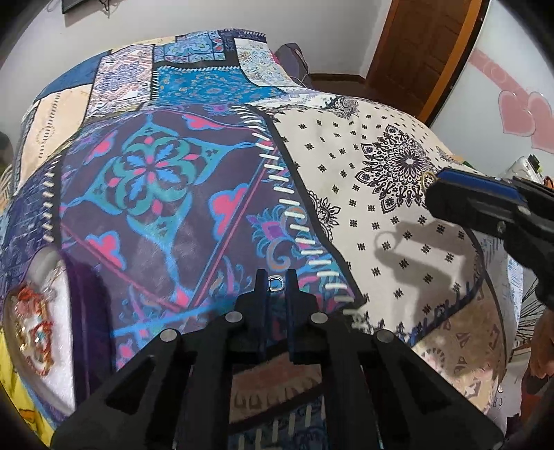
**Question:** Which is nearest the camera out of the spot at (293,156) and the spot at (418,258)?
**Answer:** The spot at (418,258) is nearer.

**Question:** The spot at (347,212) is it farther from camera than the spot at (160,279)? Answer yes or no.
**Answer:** yes

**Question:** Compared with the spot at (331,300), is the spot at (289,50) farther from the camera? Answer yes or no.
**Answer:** yes

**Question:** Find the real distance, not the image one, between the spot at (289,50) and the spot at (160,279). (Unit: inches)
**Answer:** About 59.6 inches apart.

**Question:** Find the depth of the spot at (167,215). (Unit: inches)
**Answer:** The depth is 4.9 inches.

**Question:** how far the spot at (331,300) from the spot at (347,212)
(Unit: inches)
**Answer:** The distance is about 2.9 inches.

